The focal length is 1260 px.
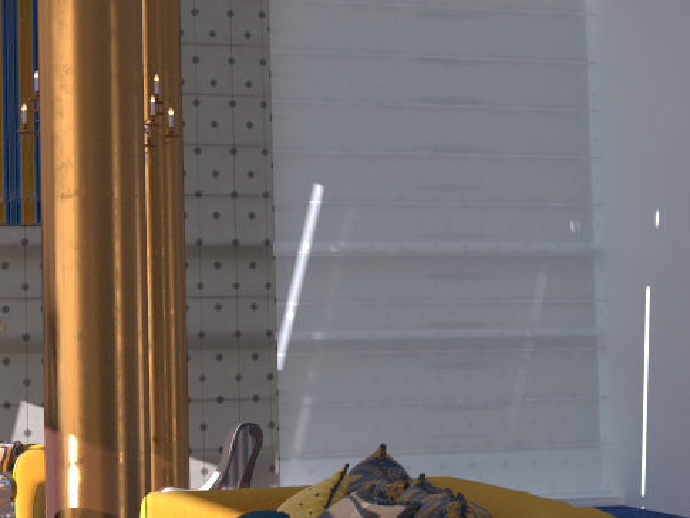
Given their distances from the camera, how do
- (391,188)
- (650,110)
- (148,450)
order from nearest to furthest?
(148,450) < (650,110) < (391,188)

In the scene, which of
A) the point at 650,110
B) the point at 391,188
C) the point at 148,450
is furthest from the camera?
the point at 391,188

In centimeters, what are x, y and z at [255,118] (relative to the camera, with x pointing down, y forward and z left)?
(-138, 1275, 88)

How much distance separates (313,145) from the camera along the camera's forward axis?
12.7m

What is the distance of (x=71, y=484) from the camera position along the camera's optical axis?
5934 mm

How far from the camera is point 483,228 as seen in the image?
1287 centimetres

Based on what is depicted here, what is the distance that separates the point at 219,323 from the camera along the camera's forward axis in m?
12.4

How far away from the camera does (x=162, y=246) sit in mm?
10644

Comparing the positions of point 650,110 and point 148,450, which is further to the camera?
point 650,110

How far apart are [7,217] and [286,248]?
8.61 feet

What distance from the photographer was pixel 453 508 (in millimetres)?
2654

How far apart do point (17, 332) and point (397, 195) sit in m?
3.90

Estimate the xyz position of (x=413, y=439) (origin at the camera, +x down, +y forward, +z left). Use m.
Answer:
(1.79, 12.49, -0.68)

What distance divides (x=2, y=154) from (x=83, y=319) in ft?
21.5

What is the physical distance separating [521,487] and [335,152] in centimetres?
386

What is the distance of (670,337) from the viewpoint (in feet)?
37.5

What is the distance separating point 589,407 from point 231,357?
3.70 metres

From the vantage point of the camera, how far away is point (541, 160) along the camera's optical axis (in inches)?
515

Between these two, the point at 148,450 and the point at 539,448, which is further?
the point at 539,448

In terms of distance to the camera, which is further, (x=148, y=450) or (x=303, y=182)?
(x=303, y=182)

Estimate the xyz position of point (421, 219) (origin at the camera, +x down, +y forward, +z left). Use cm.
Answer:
(-39, 1277, -78)

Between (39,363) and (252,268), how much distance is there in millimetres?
2217

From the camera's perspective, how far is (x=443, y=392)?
1259 centimetres
